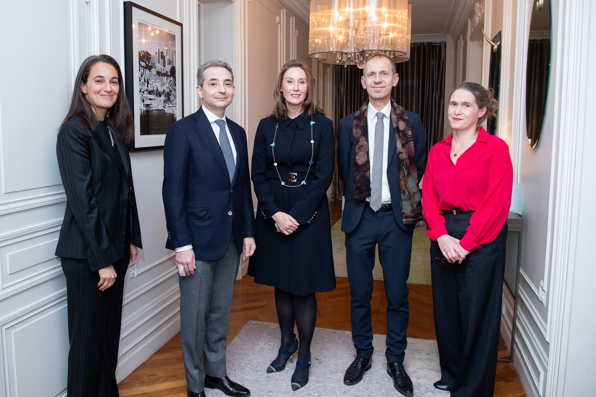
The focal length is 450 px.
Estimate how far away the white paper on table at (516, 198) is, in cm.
261.3
